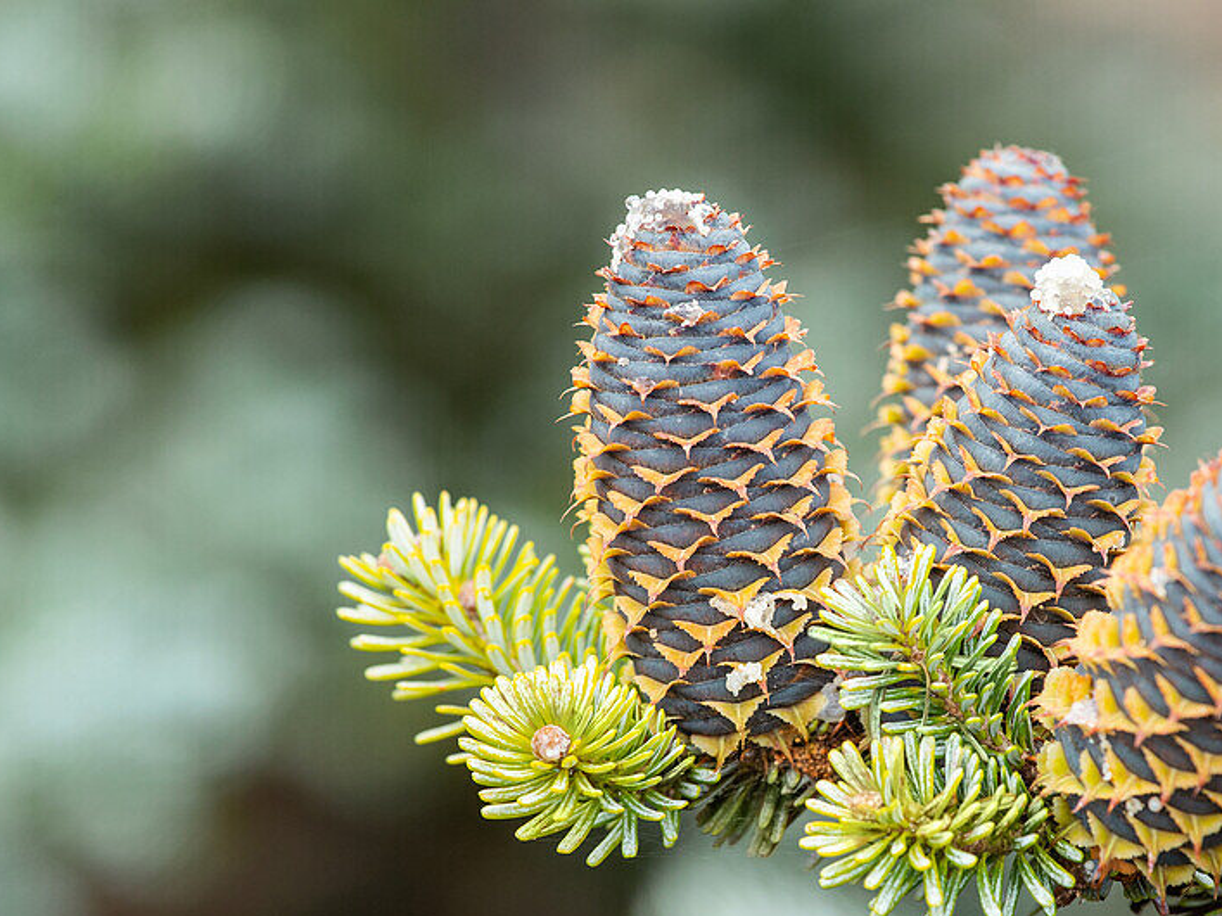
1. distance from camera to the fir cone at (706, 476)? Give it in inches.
10.4
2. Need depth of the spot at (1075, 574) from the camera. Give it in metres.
0.265
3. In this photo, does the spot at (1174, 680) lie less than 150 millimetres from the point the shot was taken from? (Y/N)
N
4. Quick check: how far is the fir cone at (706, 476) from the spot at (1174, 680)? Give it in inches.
2.5
